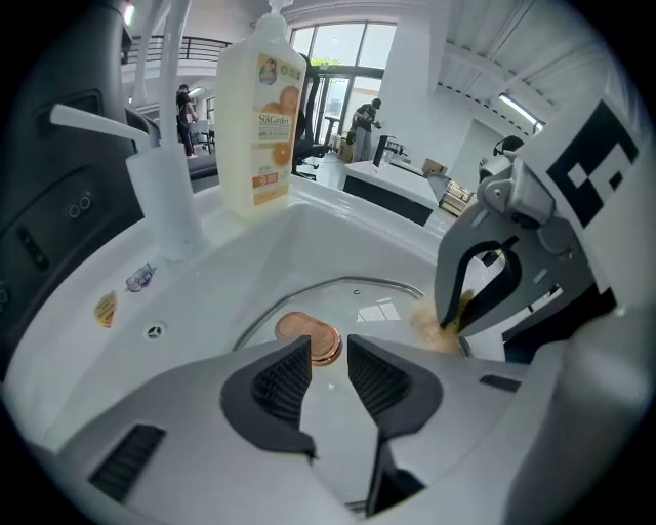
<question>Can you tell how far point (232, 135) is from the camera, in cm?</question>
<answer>around 12.9 cm</answer>
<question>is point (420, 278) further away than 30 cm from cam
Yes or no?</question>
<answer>no</answer>
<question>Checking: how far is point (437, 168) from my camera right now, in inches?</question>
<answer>around 118.0 in</answer>
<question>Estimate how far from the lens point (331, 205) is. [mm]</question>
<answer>around 267 mm</answer>
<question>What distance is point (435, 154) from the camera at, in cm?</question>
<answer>around 298.5 cm</answer>
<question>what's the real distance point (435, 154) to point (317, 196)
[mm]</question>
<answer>around 4611 mm</answer>
